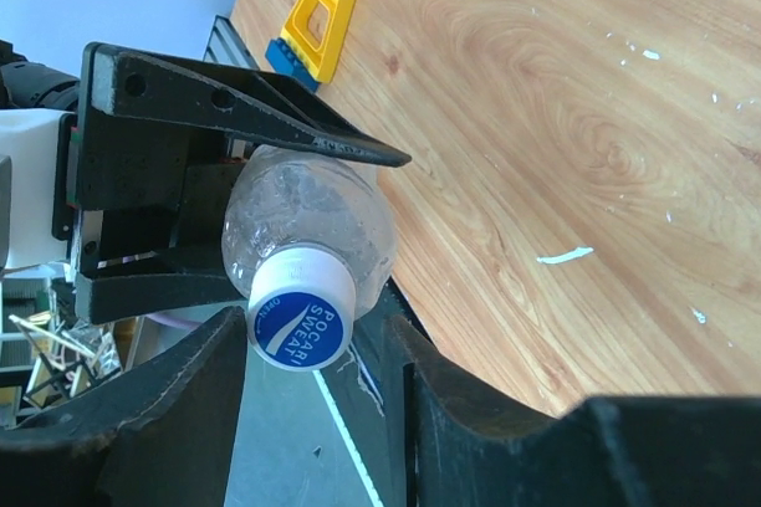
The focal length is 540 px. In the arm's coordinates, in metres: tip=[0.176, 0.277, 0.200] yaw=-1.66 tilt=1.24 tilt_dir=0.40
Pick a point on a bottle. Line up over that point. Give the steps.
Bottle: at (310, 232)
Spot straight below the gripper: (311, 318)
Offset right in the picture ≈ -0.023 m
Offset up in the picture ≈ 0.028 m
Picture right, in the arm's axes = (cos(yaw), sin(yaw)) = (cos(-1.66), sin(-1.66)) = (-0.089, -0.996)
Picture up, in the arm's axes = (-sin(yaw), cos(yaw)) = (0.996, -0.089)
Move = offset right · picture right + offset up · picture up = -0.023 · (-0.089, -0.996) + 0.028 · (0.996, -0.089) = (0.030, 0.020) m
New position = tip + move = (0.176, 0.277) + (0.030, 0.020) = (0.206, 0.297) m
Length of the move = √(0.030² + 0.020²) = 0.036 m
Already lined up (within 0.02 m)? 0.036 ≥ 0.02, so no
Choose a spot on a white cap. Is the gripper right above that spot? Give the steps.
White cap: at (304, 288)
Spot straight below the gripper: (311, 318)
Offset right in the picture ≈ 0.006 m
Offset up in the picture ≈ 0.008 m
Picture right, in the arm's axes = (cos(yaw), sin(yaw)) = (cos(-1.66), sin(-1.66)) = (-0.089, -0.996)
Picture up, in the arm's axes = (-sin(yaw), cos(yaw)) = (0.996, -0.089)
Move = offset right · picture right + offset up · picture up = 0.006 · (-0.089, -0.996) + 0.008 · (0.996, -0.089) = (0.007, -0.007) m
New position = tip + move = (0.176, 0.277) + (0.007, -0.007) = (0.183, 0.270) m
Length of the move = √(0.007² + (-0.007)²) = 0.010 m
Lined up (within 0.02 m)? 0.010 < 0.02, so yes
